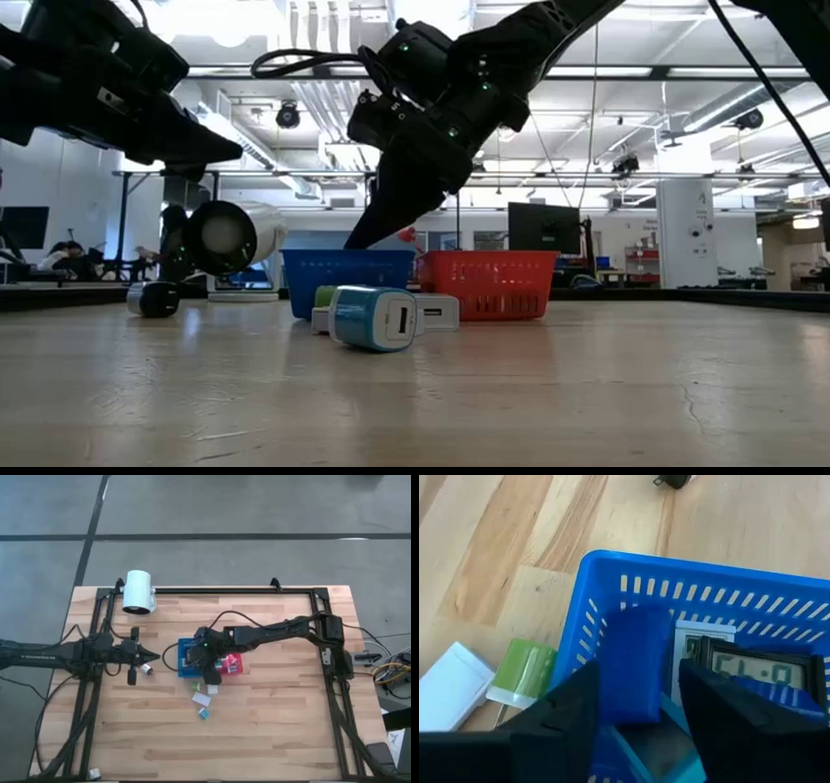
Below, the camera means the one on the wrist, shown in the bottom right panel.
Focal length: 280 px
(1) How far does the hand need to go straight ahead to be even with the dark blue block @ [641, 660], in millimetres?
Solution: About 29 mm along the axis.
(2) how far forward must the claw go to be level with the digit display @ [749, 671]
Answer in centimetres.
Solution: The digit display @ [749, 671] is 2.9 cm ahead.
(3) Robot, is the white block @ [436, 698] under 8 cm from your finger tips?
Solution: no
